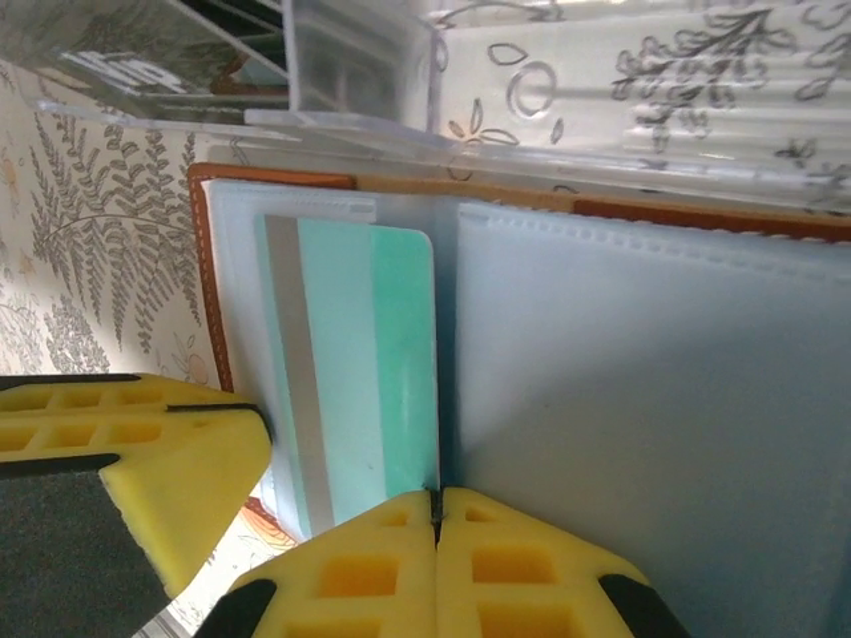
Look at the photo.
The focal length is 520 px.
Seen from the wrist camera, the teal card is offset from the fingertips by 15 mm left.
The teal card sits 93 mm from the camera.
